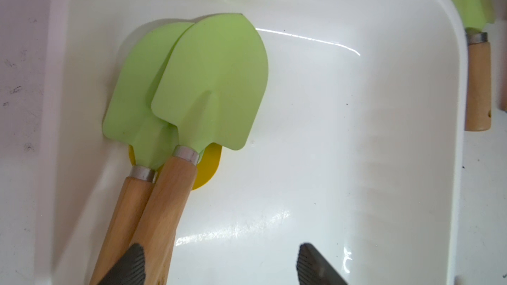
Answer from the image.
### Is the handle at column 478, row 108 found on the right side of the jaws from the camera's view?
Yes

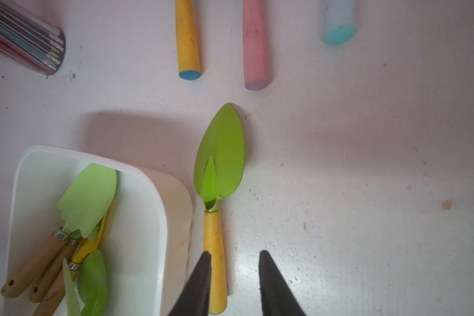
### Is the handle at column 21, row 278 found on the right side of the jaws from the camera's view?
No

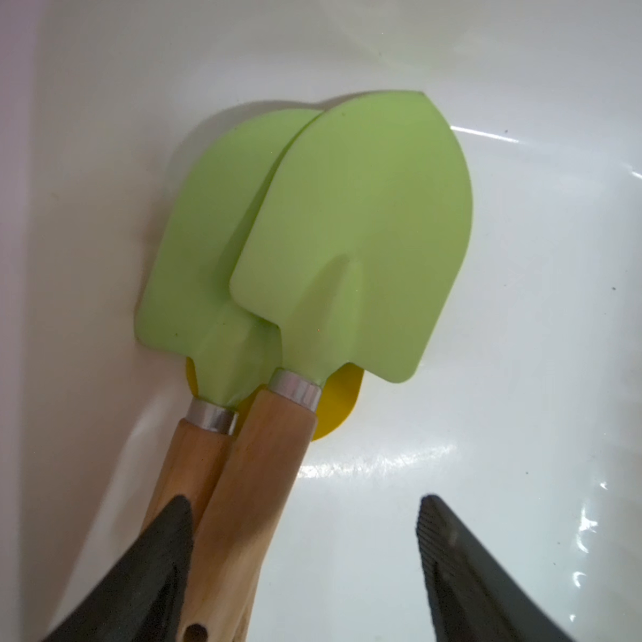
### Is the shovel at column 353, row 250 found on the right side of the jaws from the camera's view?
Yes

